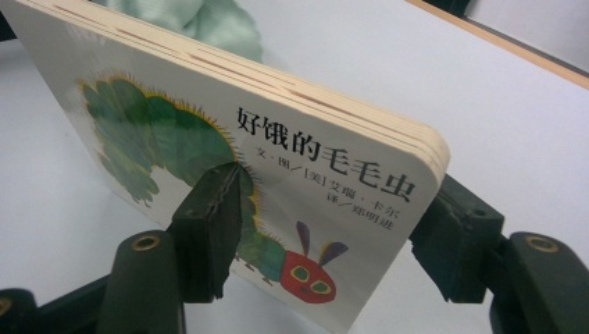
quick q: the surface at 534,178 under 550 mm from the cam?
yep

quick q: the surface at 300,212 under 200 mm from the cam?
yep

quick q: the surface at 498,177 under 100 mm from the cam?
nope

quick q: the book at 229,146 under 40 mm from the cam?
nope

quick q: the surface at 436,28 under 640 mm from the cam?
yep

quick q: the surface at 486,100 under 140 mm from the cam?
nope

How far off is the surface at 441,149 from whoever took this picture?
65 mm

